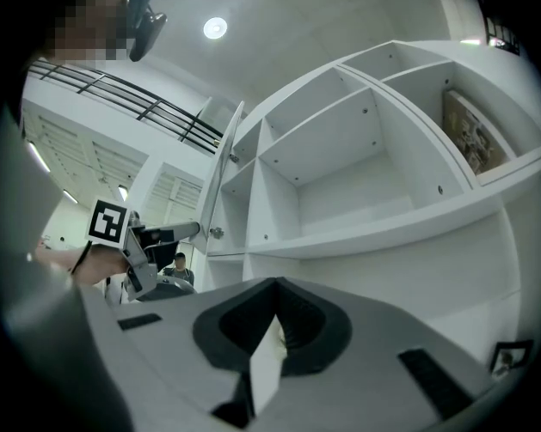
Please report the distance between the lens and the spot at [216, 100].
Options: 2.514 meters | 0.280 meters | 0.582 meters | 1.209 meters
2.514 meters
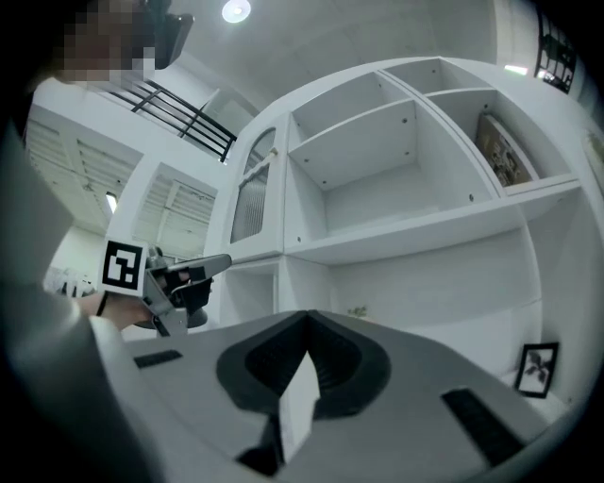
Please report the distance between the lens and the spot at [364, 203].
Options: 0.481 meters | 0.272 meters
0.481 meters
